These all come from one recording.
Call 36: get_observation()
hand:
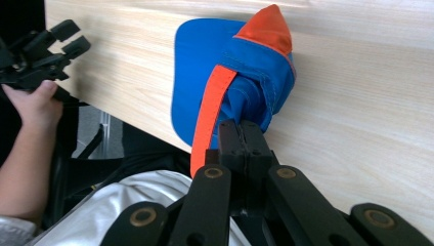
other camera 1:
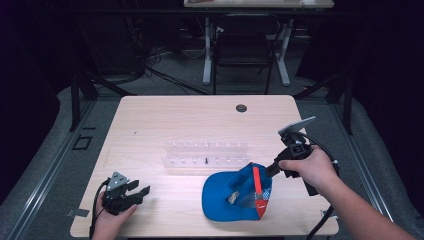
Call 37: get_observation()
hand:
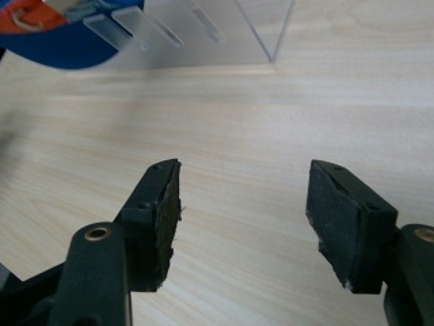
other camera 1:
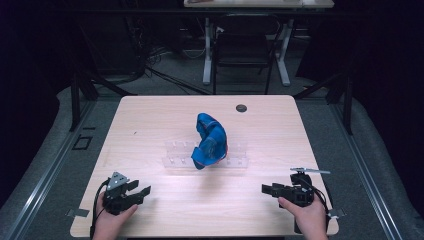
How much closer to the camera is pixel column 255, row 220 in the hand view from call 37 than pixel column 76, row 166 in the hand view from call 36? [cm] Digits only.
36.5
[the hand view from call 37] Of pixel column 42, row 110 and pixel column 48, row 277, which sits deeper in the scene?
pixel column 42, row 110
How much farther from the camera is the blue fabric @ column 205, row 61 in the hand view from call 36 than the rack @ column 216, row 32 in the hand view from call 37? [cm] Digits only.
8.1
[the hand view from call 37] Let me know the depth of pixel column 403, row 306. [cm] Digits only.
6.2
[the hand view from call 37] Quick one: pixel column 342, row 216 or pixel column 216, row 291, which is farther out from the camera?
pixel column 216, row 291
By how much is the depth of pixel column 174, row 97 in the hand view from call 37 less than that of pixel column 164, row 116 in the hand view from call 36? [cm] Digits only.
10.4
